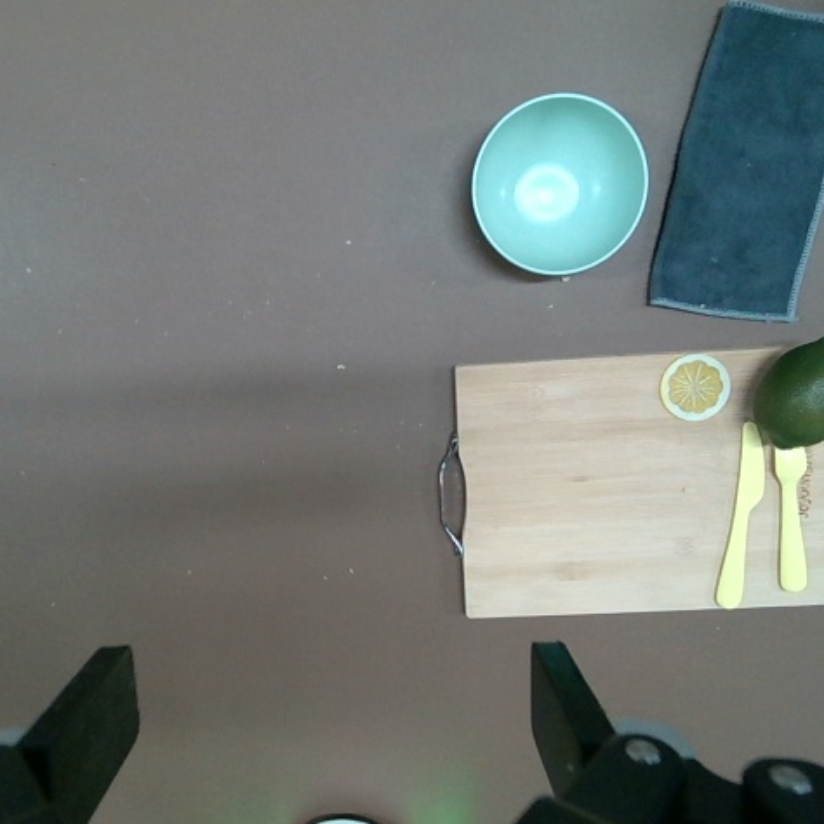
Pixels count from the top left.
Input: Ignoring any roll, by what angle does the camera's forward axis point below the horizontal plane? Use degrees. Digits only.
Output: 79
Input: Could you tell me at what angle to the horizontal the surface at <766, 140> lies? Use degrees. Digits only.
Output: 0
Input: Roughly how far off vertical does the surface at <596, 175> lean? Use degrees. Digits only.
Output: 65
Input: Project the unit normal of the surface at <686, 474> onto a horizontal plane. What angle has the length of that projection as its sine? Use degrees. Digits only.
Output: 0
